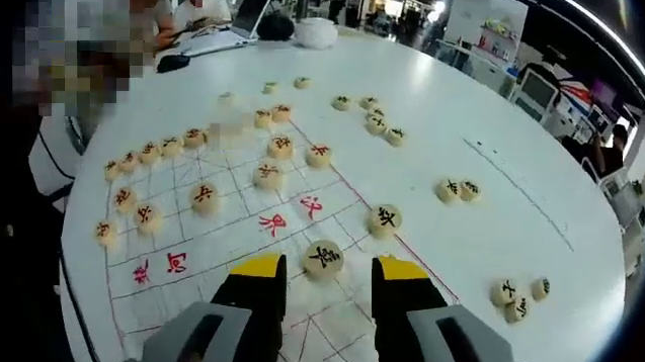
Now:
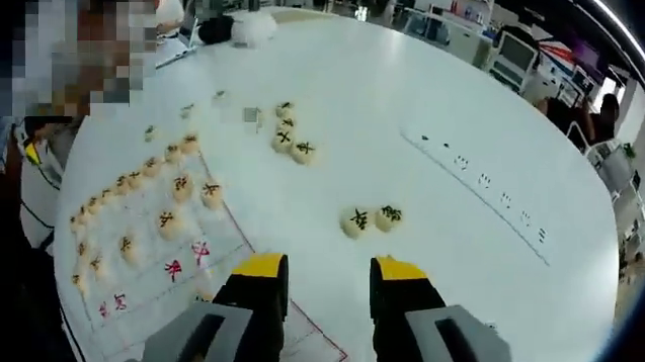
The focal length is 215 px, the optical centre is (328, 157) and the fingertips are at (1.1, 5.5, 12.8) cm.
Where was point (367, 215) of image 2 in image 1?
[457, 185]
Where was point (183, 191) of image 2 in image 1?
[285, 150]
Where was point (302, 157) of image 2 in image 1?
[396, 139]
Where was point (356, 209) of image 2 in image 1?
[449, 180]
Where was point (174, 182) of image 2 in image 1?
[273, 141]
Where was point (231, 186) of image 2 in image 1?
[336, 153]
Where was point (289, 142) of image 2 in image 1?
[383, 126]
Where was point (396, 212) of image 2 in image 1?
[474, 187]
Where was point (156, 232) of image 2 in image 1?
[248, 185]
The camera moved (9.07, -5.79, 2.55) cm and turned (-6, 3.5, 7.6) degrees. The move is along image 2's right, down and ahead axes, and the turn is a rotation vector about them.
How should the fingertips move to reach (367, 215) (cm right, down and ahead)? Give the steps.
Match in image 1: (457, 185)
Lens distortion: too large to triangulate
Depth by eye ~ 18.9 cm
Right of the camera ~ 3.6 cm
Down from the camera ~ 5.4 cm
From the fingertips = (right, down, depth) - fingertips = (3.6, 5.4, 18.9) - (1.1, 5.5, 12.8) = (2.5, -0.1, 6.1) cm
Would closing now pinch that exact spot? no
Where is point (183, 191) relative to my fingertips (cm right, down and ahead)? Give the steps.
Match in image 1: (285, 150)
Lens distortion: too large to triangulate
Depth by eye ~ 17.9 cm
Right of the camera ~ -14.6 cm
Down from the camera ~ 3.5 cm
From the fingertips = (right, down, depth) - fingertips = (-14.6, 3.5, 17.9) - (1.1, 5.5, 12.8) = (-15.7, -2.0, 5.1) cm
Would closing now pinch that exact spot? no
